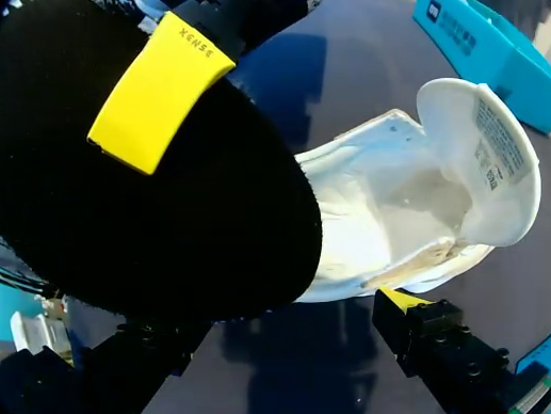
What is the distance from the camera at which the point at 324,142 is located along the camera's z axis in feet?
0.76

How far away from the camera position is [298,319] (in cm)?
17.6

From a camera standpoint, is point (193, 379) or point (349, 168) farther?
point (193, 379)

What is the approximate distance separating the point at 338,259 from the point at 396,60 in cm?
34.5

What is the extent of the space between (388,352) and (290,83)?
331 millimetres

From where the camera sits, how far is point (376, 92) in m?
0.25

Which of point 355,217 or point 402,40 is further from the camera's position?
point 402,40

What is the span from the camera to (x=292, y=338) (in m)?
0.17

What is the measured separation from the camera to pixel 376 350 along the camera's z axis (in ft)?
0.51

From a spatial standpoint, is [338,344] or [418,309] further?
[338,344]

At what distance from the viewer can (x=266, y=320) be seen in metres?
0.18

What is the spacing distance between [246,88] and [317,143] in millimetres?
136

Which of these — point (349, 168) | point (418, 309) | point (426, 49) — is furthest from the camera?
point (426, 49)

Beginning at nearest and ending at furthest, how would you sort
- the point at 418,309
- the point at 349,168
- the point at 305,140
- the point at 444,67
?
the point at 418,309
the point at 349,168
the point at 305,140
the point at 444,67

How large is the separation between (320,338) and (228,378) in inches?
3.79

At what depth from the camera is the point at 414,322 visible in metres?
0.06

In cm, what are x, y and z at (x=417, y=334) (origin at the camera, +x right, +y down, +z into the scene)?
(4.6, 4.3, 5.5)

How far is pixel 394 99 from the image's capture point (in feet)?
0.80

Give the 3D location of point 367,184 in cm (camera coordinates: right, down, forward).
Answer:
(6.3, -1.6, 14.6)

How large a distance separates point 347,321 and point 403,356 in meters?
0.12

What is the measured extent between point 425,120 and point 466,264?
4.97 inches

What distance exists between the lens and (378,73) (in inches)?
10.41

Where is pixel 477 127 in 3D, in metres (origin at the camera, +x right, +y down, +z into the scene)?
(0.087, -0.036, 0.063)
